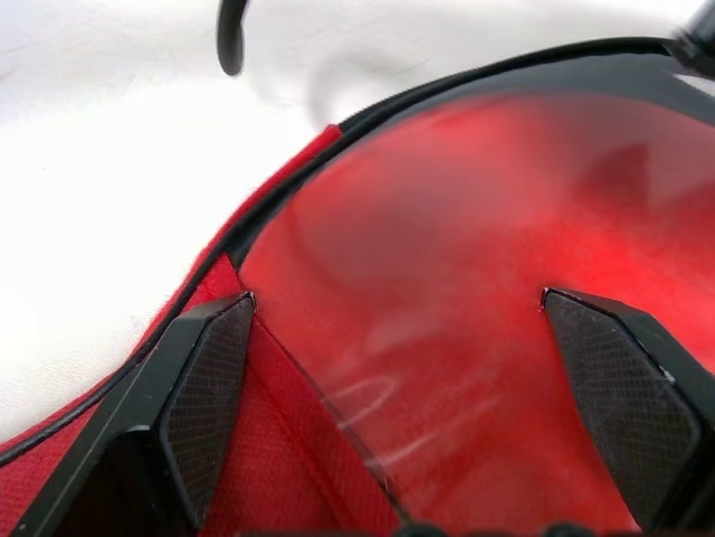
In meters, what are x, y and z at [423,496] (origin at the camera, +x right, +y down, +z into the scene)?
(0.014, 0.045, 0.085)

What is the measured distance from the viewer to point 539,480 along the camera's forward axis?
0.084m

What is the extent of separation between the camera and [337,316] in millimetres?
103

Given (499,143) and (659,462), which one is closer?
(659,462)

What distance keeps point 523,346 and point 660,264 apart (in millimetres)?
46

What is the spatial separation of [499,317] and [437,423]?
29 millimetres

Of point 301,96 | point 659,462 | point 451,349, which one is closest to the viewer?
point 659,462

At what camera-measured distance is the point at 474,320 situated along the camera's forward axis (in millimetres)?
103

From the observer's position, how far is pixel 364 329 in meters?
0.101

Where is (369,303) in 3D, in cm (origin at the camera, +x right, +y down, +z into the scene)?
(0.4, 0.9, 10.4)

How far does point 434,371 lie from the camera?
3.82 inches

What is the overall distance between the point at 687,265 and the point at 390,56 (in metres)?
0.128

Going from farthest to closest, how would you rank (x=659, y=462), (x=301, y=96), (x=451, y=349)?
(x=301, y=96) → (x=451, y=349) → (x=659, y=462)

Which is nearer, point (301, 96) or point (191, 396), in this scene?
point (191, 396)

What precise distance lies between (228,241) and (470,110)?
3.18 inches

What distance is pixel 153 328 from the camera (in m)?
0.106

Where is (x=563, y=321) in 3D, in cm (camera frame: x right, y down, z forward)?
(4.4, 1.2, 9.1)

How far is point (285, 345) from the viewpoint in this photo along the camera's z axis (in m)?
0.099

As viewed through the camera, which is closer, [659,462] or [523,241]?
[659,462]

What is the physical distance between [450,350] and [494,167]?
0.181ft

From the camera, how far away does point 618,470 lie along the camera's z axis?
73mm

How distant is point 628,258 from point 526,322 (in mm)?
36

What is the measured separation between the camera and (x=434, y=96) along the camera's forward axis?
14.0cm
